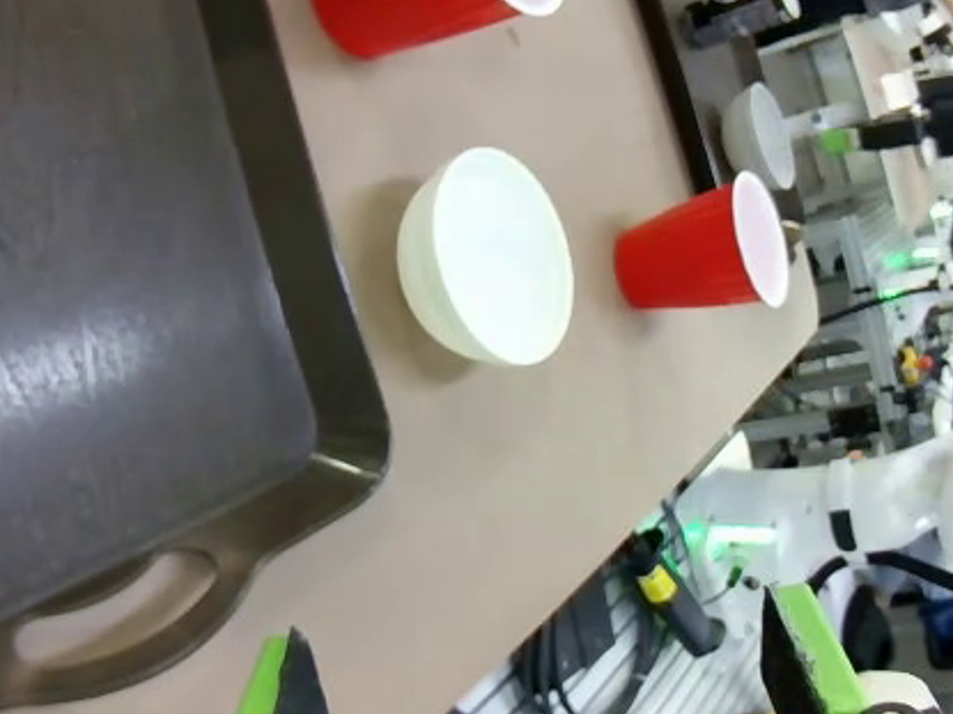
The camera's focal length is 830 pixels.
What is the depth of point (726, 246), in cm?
52.8
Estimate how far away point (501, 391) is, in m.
0.483
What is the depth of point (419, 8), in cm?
38.1
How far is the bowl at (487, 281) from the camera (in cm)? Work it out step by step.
Actual size ≈ 11.1 cm
Edge pixels: (485, 148), (485, 361)
Size in the image = 361 − 148 = 213 px
Depth = focal length × actual size ÷ size in the image = 830 × 11.1 ÷ 213 = 43.3 cm
